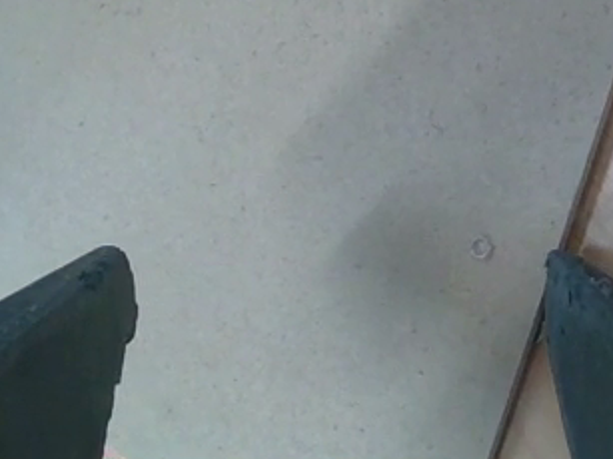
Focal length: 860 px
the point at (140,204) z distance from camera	227 mm
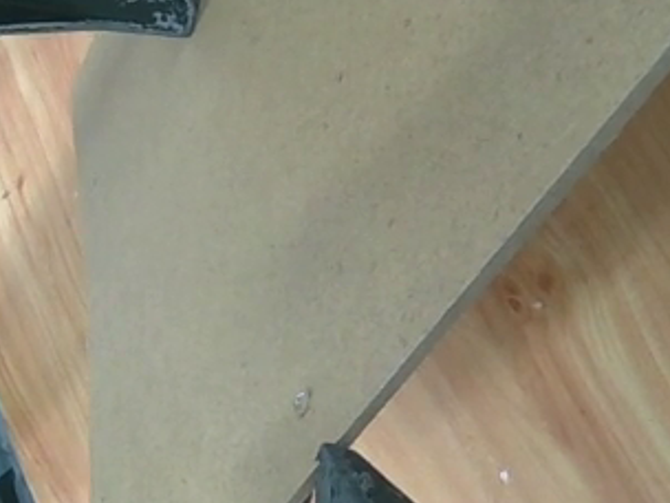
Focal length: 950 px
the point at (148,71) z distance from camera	318 mm
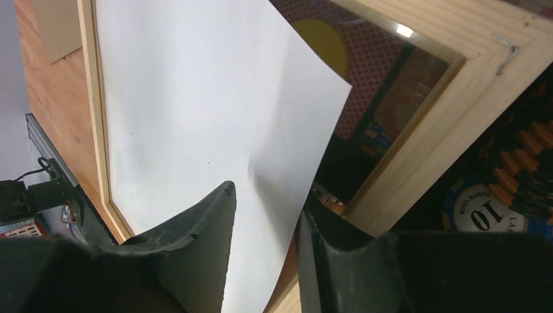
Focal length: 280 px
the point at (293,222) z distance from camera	164 mm
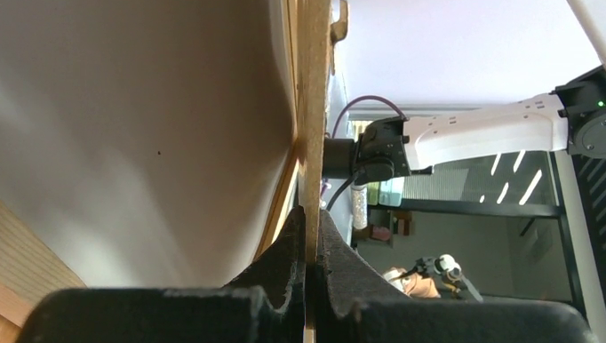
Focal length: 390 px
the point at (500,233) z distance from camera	4689 mm
